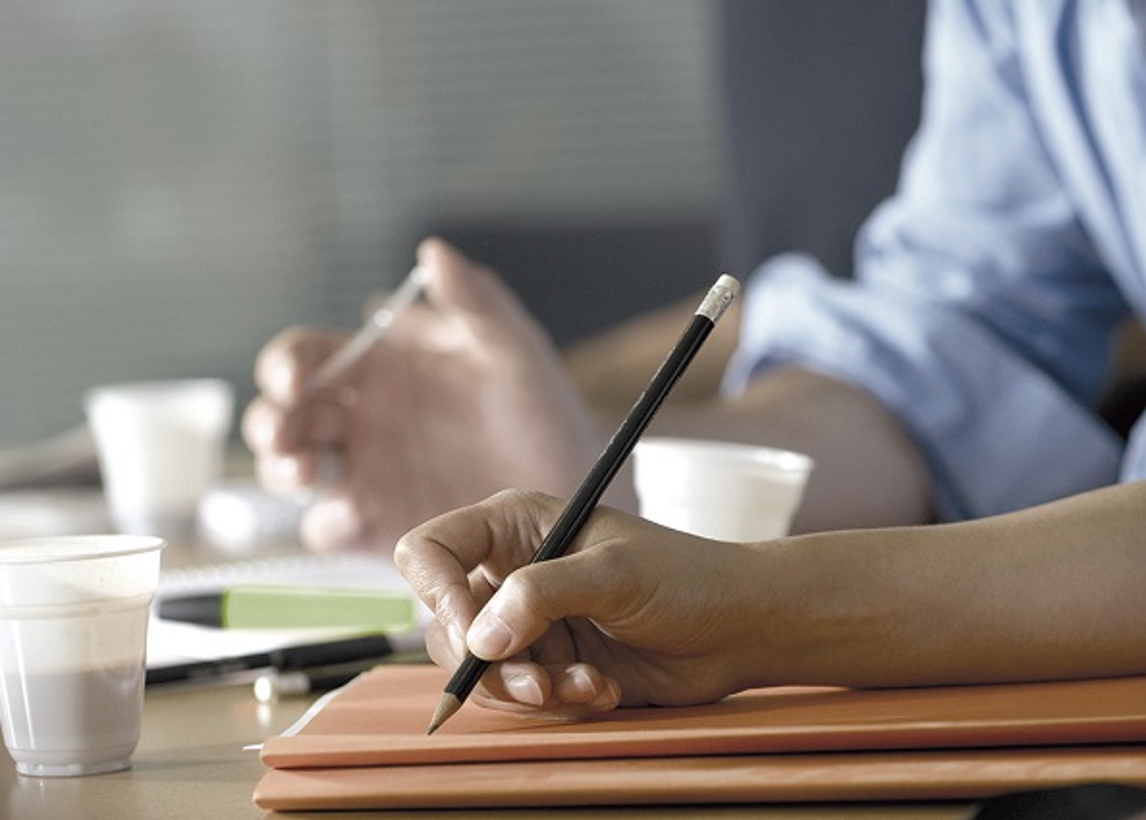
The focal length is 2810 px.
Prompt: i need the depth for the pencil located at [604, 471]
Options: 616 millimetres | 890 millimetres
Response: 890 millimetres

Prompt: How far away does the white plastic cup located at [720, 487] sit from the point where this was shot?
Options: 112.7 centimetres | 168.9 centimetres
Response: 112.7 centimetres

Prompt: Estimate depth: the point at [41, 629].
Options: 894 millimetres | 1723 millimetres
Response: 894 millimetres

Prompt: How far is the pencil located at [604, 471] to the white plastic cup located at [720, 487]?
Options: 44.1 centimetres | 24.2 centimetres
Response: 24.2 centimetres

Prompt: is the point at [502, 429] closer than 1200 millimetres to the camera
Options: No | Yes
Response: No

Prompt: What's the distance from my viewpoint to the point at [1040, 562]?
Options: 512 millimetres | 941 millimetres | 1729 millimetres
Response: 941 millimetres

